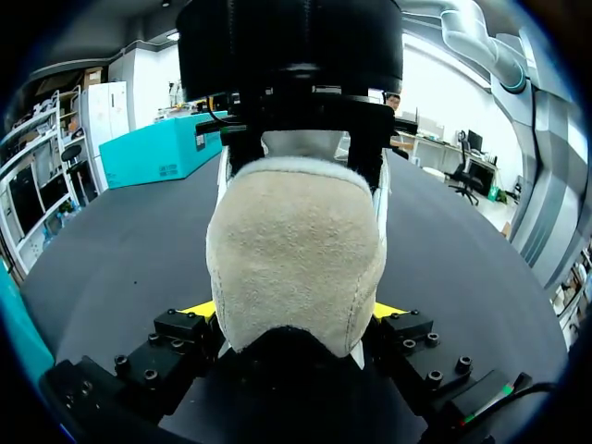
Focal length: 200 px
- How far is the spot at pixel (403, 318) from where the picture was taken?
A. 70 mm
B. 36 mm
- A.
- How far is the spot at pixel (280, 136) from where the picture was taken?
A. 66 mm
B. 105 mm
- B.
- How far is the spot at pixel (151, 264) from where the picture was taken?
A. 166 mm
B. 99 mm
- A.
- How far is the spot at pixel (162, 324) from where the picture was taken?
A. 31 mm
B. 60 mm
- B.
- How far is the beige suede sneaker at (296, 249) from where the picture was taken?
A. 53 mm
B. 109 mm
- A.
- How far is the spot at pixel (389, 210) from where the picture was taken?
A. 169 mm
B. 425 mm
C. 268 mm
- C.
